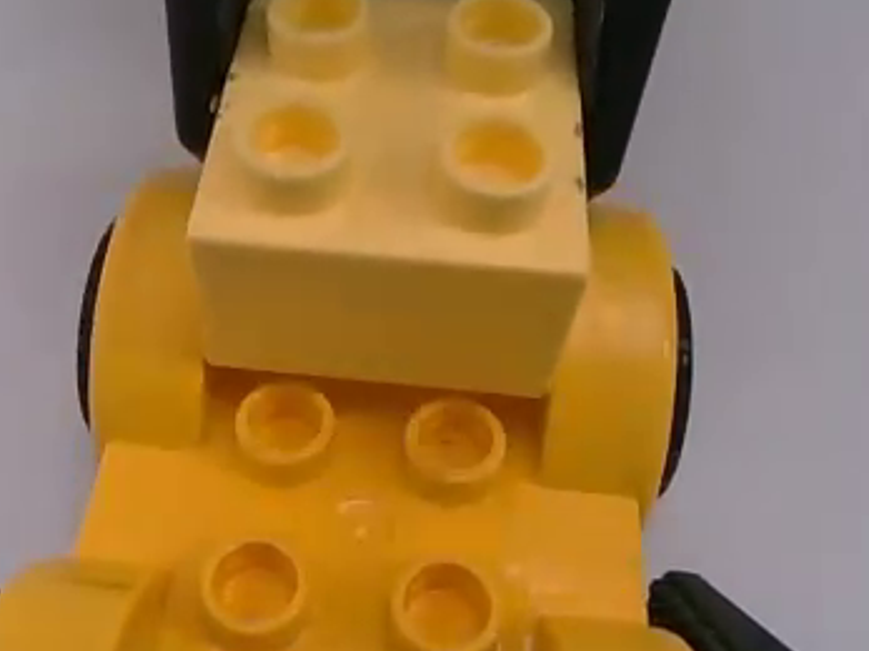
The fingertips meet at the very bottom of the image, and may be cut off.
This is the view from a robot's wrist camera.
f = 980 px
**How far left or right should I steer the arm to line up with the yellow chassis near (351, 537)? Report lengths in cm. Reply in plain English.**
From here, 0.2 centimetres right.

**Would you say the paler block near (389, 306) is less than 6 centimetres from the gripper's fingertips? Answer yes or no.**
Yes

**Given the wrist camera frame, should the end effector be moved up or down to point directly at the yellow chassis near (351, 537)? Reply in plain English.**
Up, in the image.

